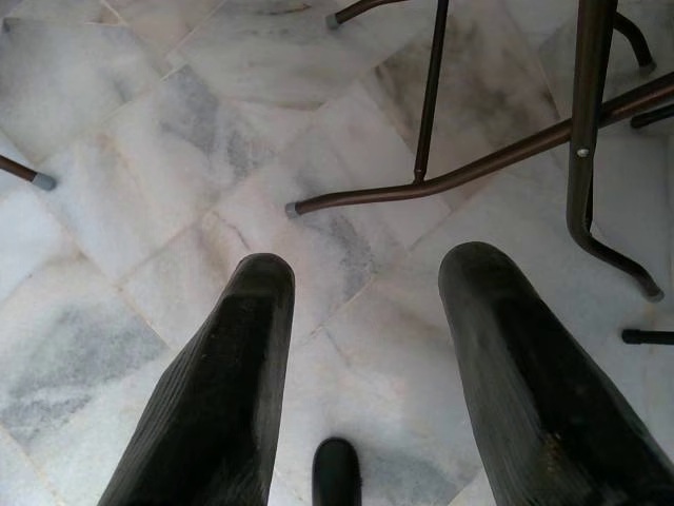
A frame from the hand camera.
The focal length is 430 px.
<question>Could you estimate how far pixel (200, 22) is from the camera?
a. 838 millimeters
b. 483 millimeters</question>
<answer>a</answer>
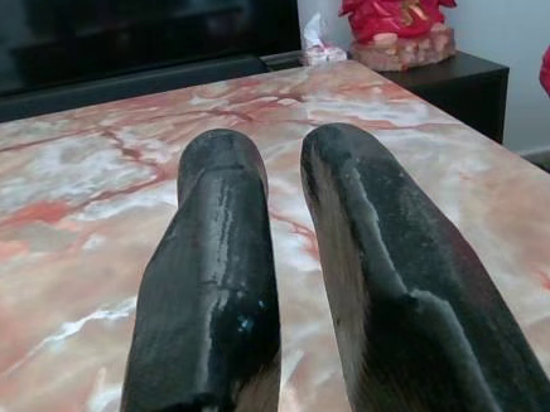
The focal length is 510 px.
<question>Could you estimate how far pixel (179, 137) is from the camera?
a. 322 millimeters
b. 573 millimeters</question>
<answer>b</answer>
